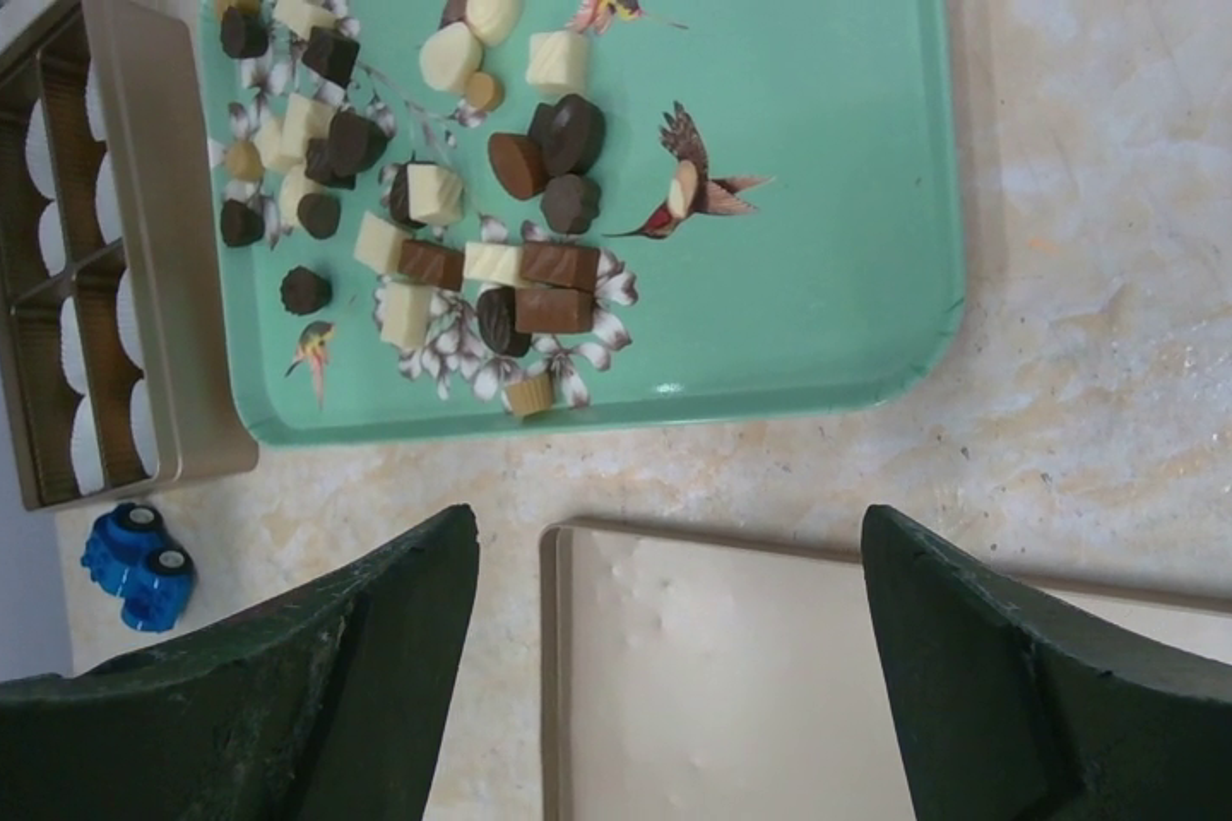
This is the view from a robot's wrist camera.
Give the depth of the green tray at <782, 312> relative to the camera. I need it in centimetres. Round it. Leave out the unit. 31
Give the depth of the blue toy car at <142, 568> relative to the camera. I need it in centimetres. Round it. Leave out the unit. 52
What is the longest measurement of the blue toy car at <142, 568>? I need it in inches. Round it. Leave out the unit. 4
